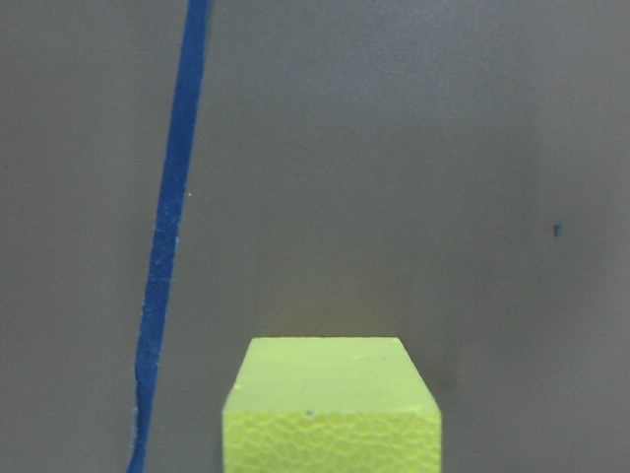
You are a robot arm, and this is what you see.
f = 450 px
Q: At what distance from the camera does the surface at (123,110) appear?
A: 17.8 cm
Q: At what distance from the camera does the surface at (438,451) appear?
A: 12.5 cm
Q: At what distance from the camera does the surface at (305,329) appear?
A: 18.7 cm
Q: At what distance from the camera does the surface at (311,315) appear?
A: 18.6 cm
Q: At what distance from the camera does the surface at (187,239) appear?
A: 18.3 cm
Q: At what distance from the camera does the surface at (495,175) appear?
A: 18.2 cm
